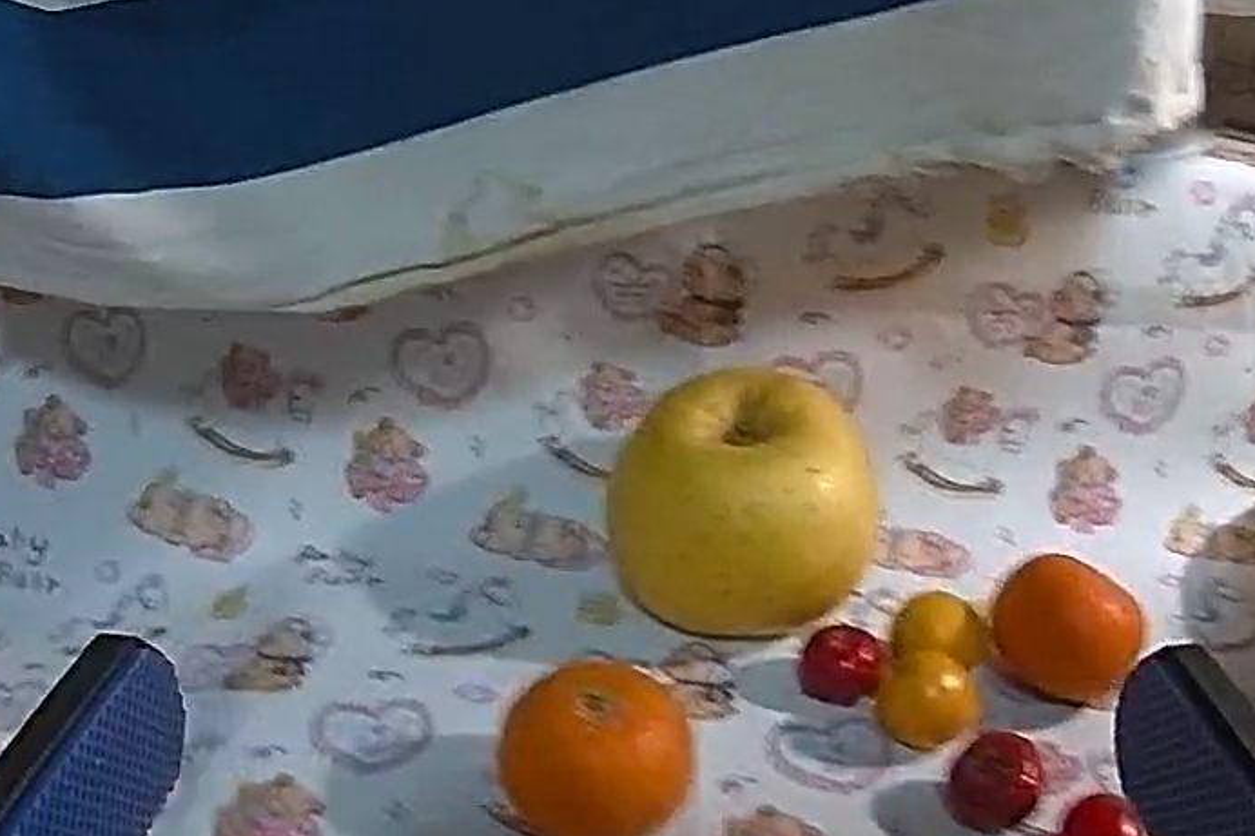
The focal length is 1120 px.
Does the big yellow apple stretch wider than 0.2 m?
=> No
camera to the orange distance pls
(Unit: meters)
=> 0.250 m
